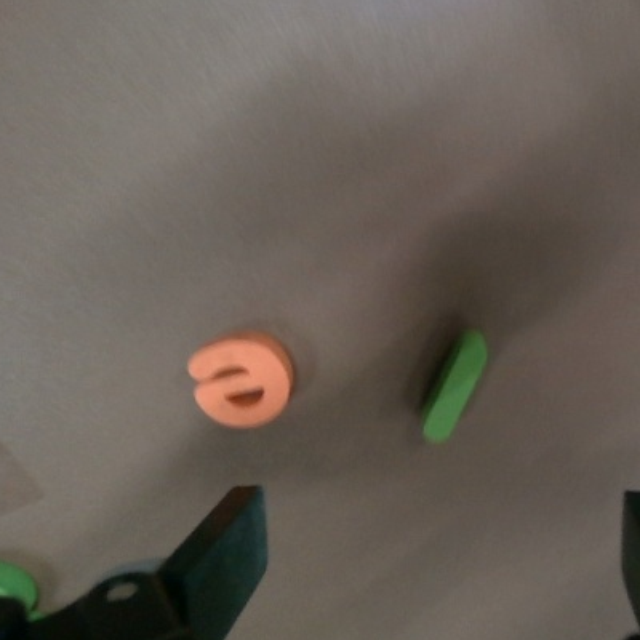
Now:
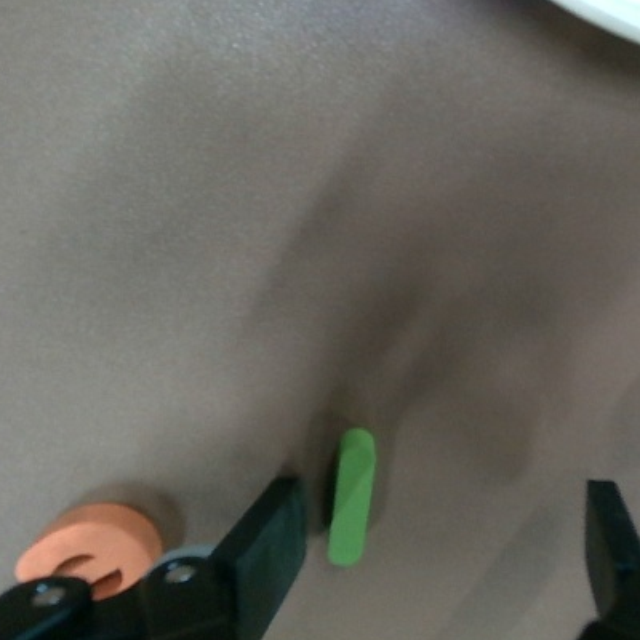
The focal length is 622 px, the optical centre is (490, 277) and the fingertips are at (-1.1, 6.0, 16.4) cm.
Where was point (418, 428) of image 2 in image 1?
[522, 349]
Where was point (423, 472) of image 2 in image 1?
[516, 390]
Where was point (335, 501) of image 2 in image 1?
[441, 389]
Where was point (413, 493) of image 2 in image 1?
[500, 401]
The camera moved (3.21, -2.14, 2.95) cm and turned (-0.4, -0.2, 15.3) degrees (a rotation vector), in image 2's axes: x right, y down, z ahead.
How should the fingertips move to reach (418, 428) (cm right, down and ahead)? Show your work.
Match in image 1: (522, 349)
Lens distortion: small
Without the rotation = (522, 349) rotated by (0.4, 0.2, -15.3) degrees = (541, 333)
Parallax in x = 541 - 418 = 123 px
Pixels from centre = 541 - 490 = 51 px
Depth = (focal length · move right - pixels from centre · move ahead) / parallax = (622 · 3.21 - 51 · 2.95) / 123 = (1996.62 - 150.45) / 123 = 1846.17 / 123 = 15.0 cm
Right of the camera = (x - centre x) · depth / focal length = (418 - 490) · 15.0 / 622 = -1.7 cm
Down from the camera = (y - centre y) · depth / focal length = (428 - 277) · 15.0 / 622 = 3.6 cm
From the fingertips = (right, down, depth) - fingertips = (-1.7, 3.6, 15.0) - (-1.1, 6.0, 16.4) = (-0.6, -2.4, -1.4) cm
Would the fingertips close on that exact spot? no
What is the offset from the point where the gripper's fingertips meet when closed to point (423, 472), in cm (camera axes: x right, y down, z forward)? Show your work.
Match in image 1: (516, 390)
Lens distortion: small
Without the rotation = (516, 390) rotated by (0.4, 0.2, -15.3) degrees = (546, 374)
Parallax in x = 546 - 423 = 123 px
Pixels from centre = 546 - 490 = 56 px
Depth = (focal length · move right - pixels from centre · move ahead) / parallax = (622 · 3.21 - 56 · 2.95) / 123 = (1996.62 - 165.2) / 123 = 1831.42 / 123 = 14.9 cm
Right of the camera = (x - centre x) · depth / focal length = (423 - 490) · 14.9 / 622 = -1.6 cm
Down from the camera = (y - centre y) · depth / focal length = (472 - 277) · 14.9 / 622 = 4.7 cm
From the fingertips = (right, down, depth) - fingertips = (-1.6, 4.7, 14.9) - (-1.1, 6.0, 16.4) = (-0.5, -1.3, -1.5) cm
Would the fingertips close on that exact spot? maybe
